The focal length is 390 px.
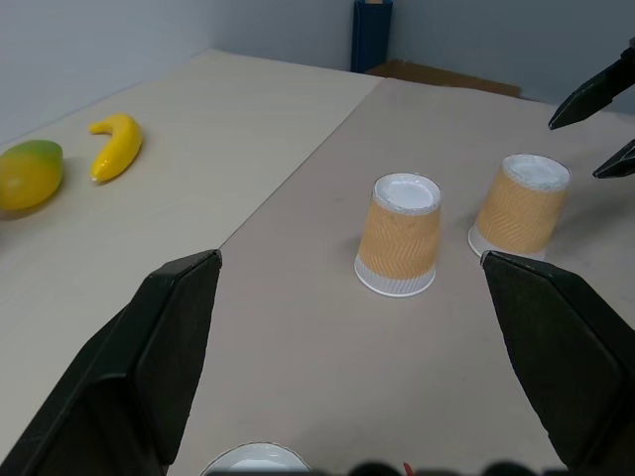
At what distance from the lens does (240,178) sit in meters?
0.46

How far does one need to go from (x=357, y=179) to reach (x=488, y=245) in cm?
17.0

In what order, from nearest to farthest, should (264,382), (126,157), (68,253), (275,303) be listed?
(264,382) → (275,303) → (68,253) → (126,157)

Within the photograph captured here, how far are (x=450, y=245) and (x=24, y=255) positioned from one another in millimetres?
406

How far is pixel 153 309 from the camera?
0.07 m

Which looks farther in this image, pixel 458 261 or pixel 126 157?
pixel 126 157

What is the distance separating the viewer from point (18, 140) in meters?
0.55

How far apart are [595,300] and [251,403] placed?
0.23 meters

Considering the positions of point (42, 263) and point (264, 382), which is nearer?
point (264, 382)

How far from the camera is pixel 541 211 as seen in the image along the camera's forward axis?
31.5 centimetres

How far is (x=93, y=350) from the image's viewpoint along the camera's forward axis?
63 millimetres

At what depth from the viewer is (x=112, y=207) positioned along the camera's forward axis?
0.43m

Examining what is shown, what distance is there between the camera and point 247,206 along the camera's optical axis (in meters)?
0.42

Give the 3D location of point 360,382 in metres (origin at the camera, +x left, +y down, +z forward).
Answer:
(-0.029, 0.096, 0.265)

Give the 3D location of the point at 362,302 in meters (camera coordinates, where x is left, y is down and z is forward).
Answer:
(-0.037, 0.051, 0.317)

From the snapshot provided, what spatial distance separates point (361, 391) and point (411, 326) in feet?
0.22

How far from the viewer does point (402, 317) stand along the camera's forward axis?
30.6 centimetres

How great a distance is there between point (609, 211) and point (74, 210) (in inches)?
22.38

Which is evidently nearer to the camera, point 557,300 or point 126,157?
point 557,300

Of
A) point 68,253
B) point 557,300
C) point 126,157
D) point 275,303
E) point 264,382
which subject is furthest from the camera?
point 126,157

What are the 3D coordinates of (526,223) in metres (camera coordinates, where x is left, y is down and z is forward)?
(-0.173, -0.014, 0.322)

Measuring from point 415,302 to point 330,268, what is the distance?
78 mm

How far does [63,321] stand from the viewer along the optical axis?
0.31 metres
